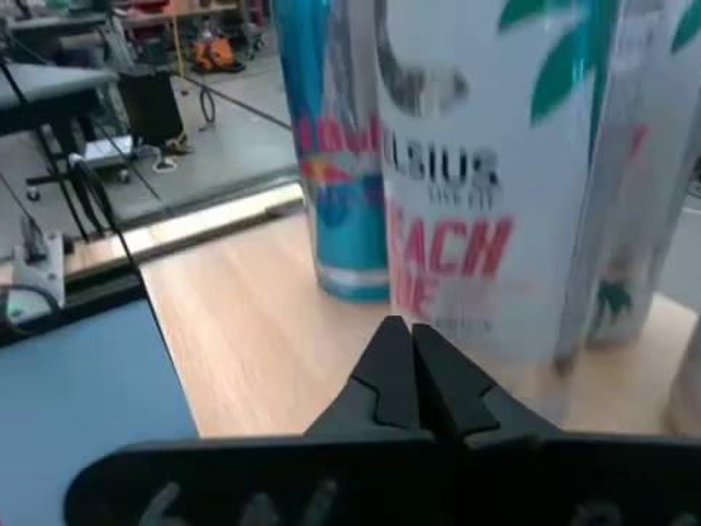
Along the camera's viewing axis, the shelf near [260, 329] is 211 mm out.
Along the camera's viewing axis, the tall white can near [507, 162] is 91 mm out.
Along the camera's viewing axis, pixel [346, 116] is 169 mm out.
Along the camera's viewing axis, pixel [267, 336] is 207 mm out.
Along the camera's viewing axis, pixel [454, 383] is 74 mm out.
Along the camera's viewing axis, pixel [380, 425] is 61 mm out.
